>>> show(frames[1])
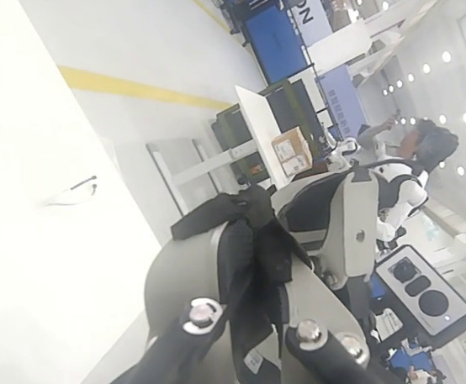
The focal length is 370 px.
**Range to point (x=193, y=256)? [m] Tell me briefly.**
Close to 0.13 metres.

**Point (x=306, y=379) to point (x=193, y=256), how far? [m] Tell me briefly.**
0.06 metres

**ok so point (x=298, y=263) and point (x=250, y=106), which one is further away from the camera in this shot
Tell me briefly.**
Looks like point (x=250, y=106).

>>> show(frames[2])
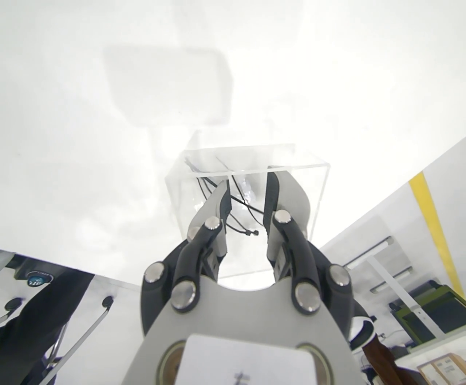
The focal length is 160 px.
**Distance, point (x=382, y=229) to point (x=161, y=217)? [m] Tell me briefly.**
approx 1.65 metres

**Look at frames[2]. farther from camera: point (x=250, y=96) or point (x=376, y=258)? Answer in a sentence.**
Point (x=376, y=258) is further away.

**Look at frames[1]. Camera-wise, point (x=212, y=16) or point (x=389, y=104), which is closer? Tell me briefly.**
Point (x=212, y=16), I think.

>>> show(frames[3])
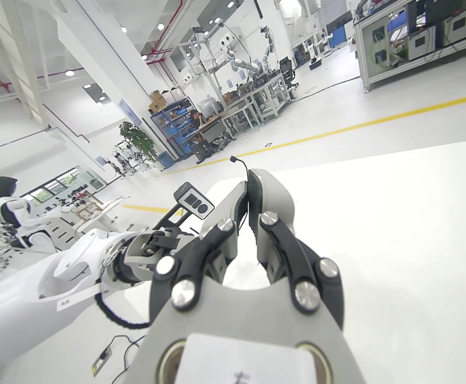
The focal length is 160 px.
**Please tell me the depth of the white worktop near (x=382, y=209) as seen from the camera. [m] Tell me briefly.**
0.34 metres from the camera.

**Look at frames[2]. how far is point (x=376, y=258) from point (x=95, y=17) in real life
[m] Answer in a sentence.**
I'd say 1.98 metres.

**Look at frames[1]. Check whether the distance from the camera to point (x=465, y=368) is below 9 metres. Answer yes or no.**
yes

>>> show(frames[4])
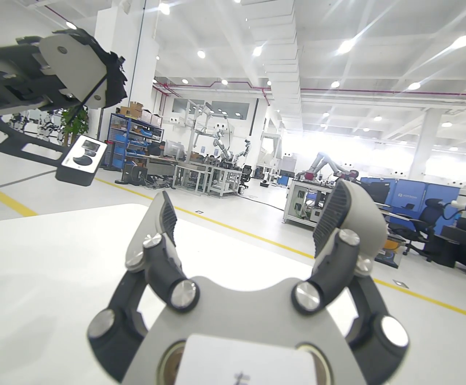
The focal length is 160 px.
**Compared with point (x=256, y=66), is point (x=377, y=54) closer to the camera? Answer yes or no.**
yes

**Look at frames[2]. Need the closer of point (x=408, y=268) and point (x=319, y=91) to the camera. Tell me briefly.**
Going with point (x=319, y=91).

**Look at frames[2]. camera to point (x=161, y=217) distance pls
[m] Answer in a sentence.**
That's 0.14 metres.

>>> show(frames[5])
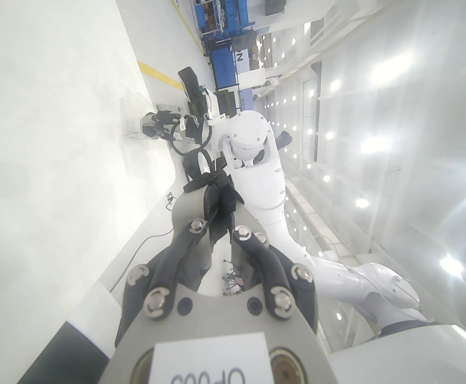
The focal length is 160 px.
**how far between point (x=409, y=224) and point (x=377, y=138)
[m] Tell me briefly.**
roughly 2.06 metres

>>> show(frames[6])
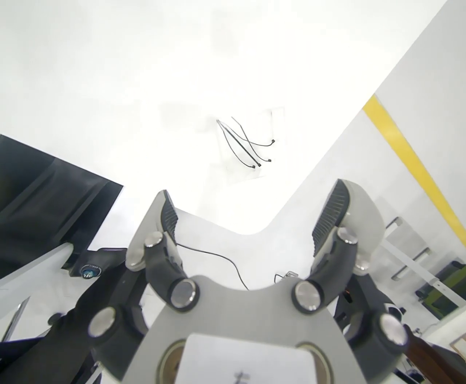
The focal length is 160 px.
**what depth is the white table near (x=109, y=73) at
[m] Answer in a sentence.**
It's 0.20 metres away.

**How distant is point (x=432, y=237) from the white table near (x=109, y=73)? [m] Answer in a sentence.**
They're about 2.44 metres apart.

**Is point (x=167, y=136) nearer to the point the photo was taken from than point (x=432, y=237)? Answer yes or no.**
yes

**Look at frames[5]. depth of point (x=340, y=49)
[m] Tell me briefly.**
Around 4.35 metres.

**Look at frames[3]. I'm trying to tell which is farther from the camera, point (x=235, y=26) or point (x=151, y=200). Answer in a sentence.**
It's point (x=235, y=26).

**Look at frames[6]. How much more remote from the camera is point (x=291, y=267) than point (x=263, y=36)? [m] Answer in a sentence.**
It's 1.16 metres deeper.

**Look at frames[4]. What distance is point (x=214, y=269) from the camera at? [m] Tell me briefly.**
0.47 metres, roughly.

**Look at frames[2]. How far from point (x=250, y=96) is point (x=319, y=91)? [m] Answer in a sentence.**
It comes to 0.05 metres.

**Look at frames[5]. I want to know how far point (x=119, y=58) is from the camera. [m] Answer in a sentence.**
It's roughly 0.35 metres from the lens.

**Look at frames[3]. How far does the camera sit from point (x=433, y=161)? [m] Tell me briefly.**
Approximately 0.37 metres.

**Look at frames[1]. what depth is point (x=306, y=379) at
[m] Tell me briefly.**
Estimated at 0.08 metres.

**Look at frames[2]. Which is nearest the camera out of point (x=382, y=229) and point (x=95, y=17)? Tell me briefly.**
Point (x=95, y=17), by the look of it.

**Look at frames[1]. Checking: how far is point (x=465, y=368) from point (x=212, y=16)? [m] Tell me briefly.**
approx 5.95 metres

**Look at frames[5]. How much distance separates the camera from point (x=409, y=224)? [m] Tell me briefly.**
Depth: 3.55 metres.

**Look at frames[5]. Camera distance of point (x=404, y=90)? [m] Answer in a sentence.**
I'd say 3.28 metres.

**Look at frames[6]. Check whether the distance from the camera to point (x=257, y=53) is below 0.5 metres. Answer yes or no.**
yes

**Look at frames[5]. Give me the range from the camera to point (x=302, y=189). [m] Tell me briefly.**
Roughly 6.77 metres from the viewpoint.

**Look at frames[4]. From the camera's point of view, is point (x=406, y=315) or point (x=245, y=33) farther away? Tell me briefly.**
Point (x=245, y=33), by depth.

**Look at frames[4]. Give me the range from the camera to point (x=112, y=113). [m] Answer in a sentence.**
I'd estimate 3.73 metres.

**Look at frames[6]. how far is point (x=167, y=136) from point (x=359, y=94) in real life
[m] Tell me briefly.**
Somewhere around 0.31 metres.

